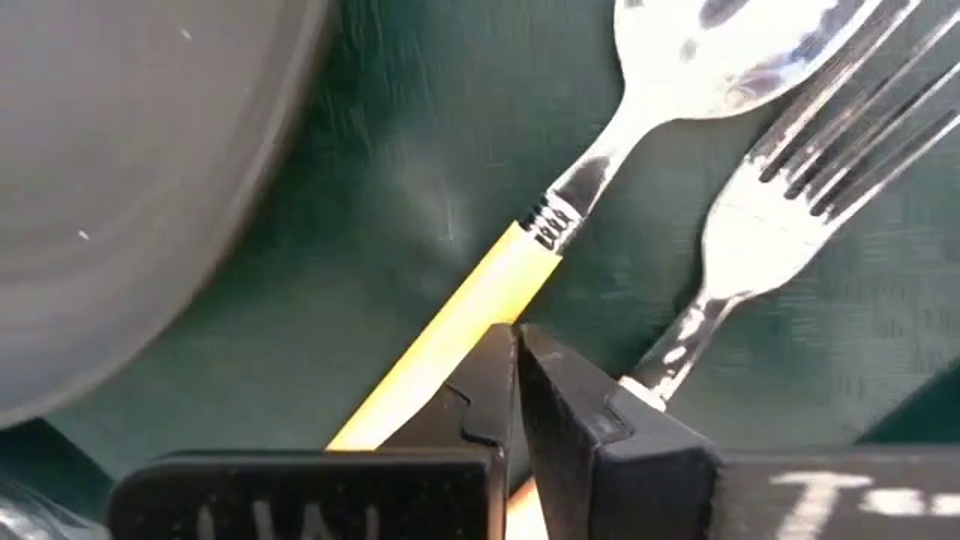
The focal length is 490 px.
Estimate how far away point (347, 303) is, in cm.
12.5
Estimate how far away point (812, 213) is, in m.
0.103
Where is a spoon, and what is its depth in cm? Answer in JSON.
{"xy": [714, 53], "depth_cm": 9.8}
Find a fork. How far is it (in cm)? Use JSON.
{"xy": [791, 195], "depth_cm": 10.3}
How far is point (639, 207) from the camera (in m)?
0.109
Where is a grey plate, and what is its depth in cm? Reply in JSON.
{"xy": [152, 87], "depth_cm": 12.0}
